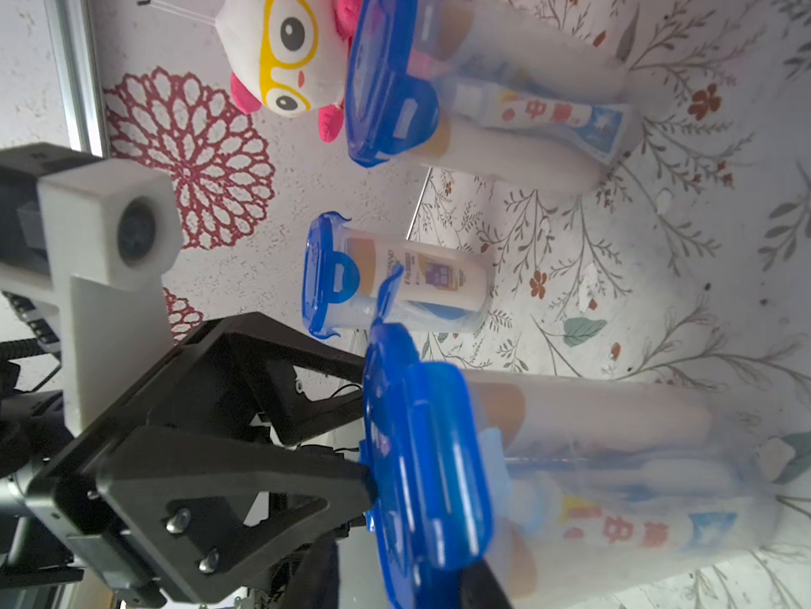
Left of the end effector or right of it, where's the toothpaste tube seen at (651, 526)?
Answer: Right.
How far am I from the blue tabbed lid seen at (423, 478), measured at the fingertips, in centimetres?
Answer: About 2.3 cm.
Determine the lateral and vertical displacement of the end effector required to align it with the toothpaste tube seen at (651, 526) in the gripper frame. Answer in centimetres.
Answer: Right 8.2 cm and down 2.3 cm.
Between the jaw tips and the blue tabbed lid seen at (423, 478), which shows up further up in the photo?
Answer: The blue tabbed lid seen at (423, 478).
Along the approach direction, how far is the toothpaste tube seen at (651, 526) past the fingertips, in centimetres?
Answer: About 2.8 cm.
